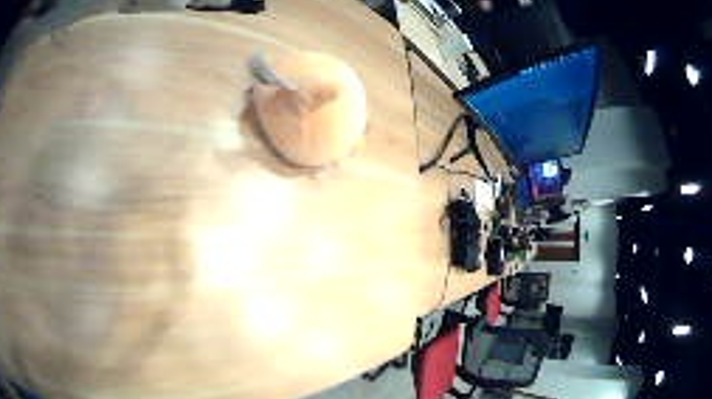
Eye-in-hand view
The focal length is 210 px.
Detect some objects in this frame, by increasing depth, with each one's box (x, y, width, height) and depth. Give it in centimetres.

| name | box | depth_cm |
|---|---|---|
| orange round object | [250, 51, 119, 118] | 17.0 |
| black electronic device | [447, 194, 34, 79] | 52.6 |
| black electronic device | [484, 236, 23, 39] | 73.7 |
| red chair | [484, 284, 20, 42] | 158.8 |

